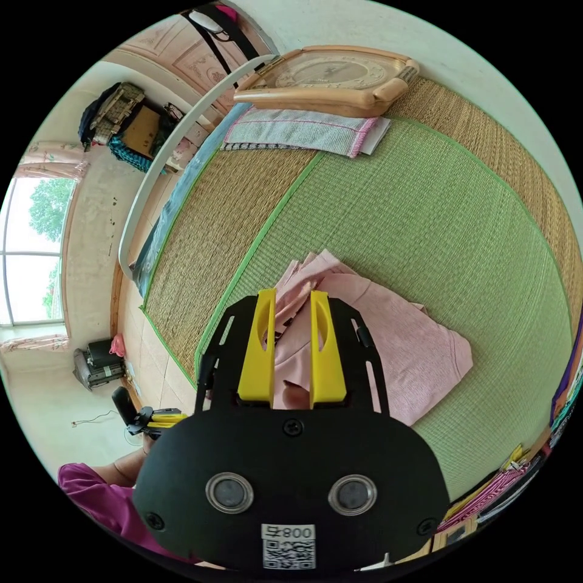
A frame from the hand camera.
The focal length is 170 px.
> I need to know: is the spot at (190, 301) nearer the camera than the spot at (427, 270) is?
no
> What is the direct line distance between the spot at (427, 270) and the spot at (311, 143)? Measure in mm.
299 mm
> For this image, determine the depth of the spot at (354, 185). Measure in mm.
238 mm
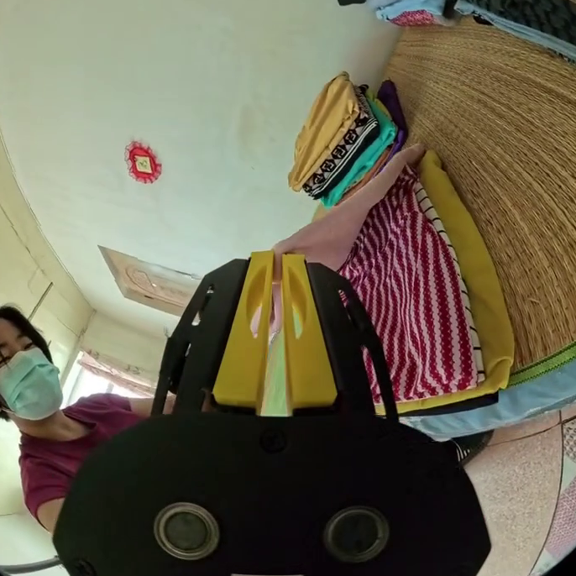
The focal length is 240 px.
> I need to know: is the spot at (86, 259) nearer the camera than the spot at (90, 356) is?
yes
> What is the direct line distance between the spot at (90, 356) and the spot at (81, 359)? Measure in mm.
208 mm
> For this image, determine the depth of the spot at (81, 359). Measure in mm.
3098 mm
